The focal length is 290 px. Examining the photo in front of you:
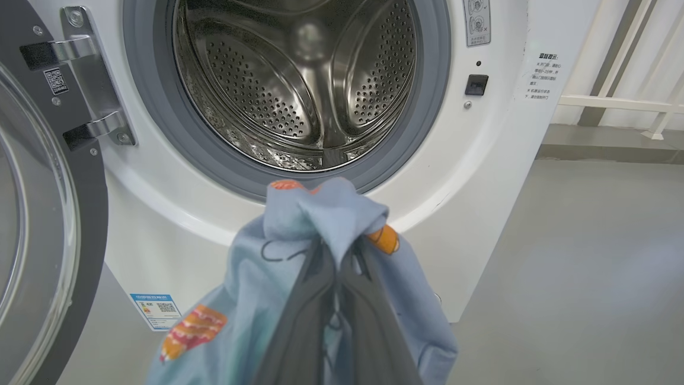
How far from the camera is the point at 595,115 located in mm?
1333

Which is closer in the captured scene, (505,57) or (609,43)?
(505,57)

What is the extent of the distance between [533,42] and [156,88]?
1.225 feet

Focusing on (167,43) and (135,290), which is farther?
(135,290)

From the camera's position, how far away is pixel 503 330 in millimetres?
561

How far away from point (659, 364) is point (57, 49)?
97.7cm

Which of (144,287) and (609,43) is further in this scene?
(609,43)

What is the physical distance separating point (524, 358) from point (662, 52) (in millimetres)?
1392

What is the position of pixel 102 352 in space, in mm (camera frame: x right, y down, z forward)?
(-423, 283, 505)

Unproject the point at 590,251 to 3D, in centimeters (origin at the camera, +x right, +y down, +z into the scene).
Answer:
(65.8, 15.8, 74.7)

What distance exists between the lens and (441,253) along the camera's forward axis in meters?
0.431

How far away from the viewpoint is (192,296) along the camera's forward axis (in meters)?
0.460

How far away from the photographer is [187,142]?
0.329 m

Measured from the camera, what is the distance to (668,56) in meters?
1.071

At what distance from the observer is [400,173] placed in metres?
0.369

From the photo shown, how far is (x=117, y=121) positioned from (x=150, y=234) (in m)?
0.155

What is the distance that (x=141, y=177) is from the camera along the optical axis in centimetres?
34.7
